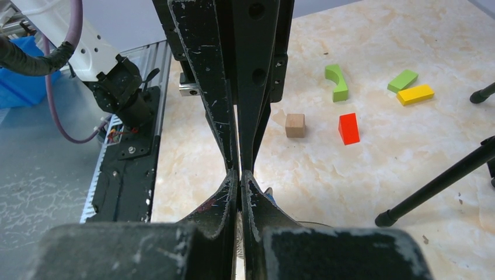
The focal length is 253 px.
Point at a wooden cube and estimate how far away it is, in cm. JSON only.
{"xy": [295, 125], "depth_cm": 42.0}
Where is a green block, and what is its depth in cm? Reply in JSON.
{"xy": [403, 80], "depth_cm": 44.6}
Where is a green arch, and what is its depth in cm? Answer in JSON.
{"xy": [336, 81], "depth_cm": 48.7}
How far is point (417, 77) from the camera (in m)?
0.459
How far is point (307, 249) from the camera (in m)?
0.032
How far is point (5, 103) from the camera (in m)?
0.685
